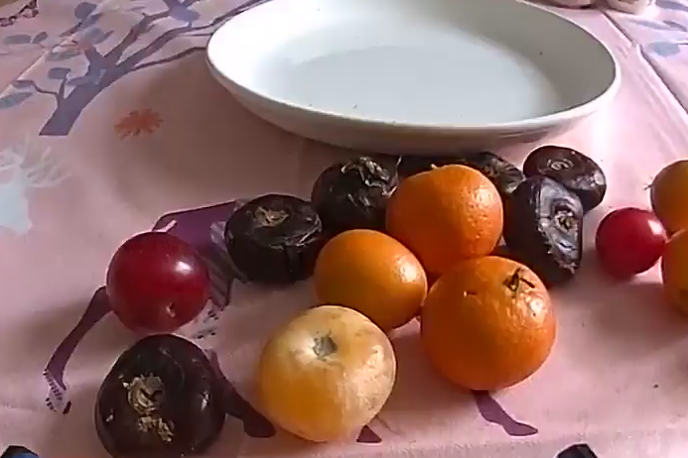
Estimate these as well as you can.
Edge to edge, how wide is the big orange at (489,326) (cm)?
It measures about 4.4 cm.

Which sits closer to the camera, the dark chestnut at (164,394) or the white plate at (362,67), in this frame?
The dark chestnut is in front.

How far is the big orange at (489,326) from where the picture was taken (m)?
I'd say 0.180 m.

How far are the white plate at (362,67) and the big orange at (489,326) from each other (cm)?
26.2 cm or so.

